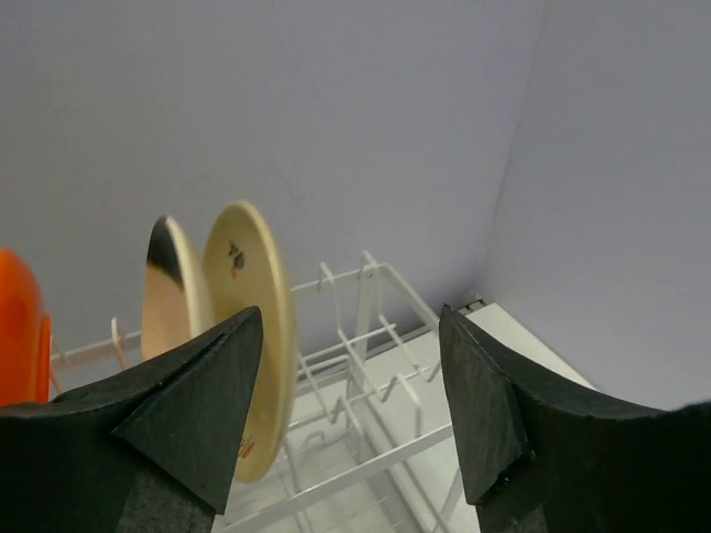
In this image, the dish at pixel (228,255) sits on the gripper's left.
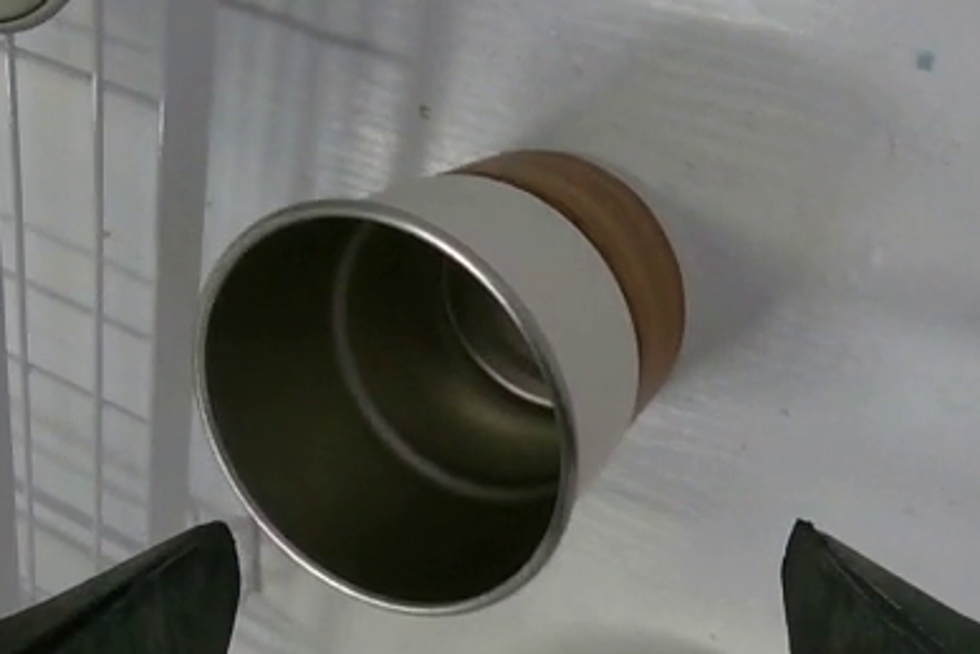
In this image, the cup at pixel (428,357) sits on the gripper's left.
